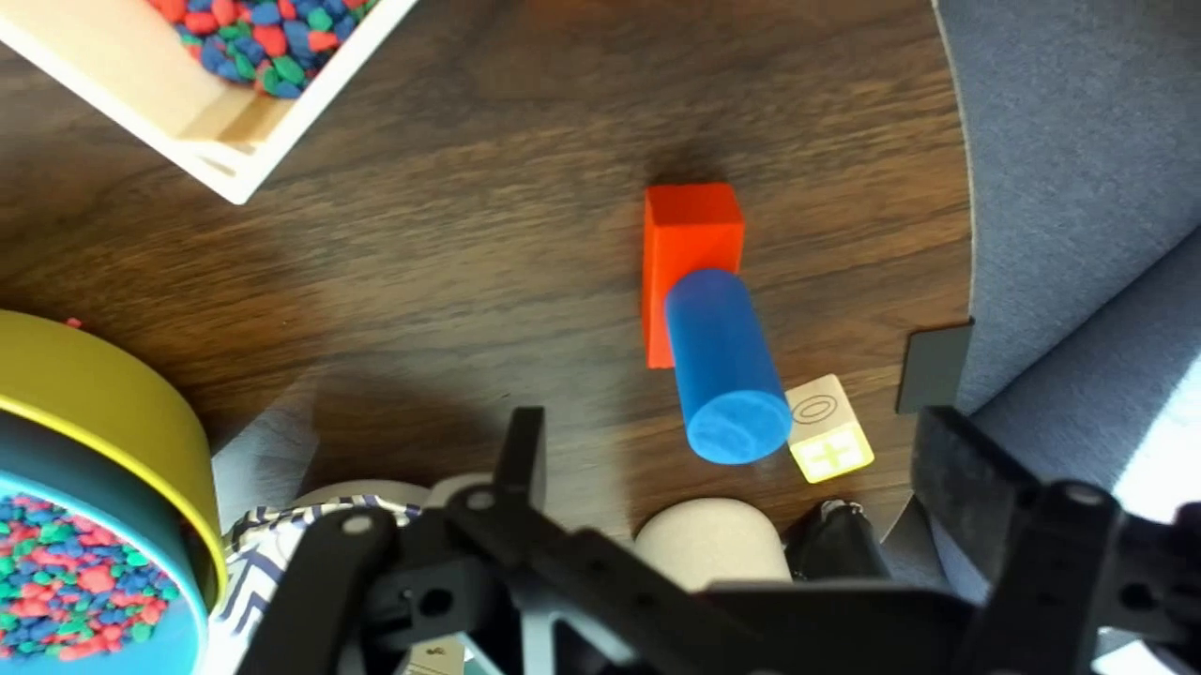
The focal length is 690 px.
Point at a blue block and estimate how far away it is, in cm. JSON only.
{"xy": [727, 378], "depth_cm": 18.5}
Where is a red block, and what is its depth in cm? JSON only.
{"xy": [694, 228], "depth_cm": 21.4}
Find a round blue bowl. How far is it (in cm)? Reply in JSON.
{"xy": [52, 470], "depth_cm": 20.7}
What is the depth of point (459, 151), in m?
0.227
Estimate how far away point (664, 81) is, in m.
0.216
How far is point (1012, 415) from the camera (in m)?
1.216
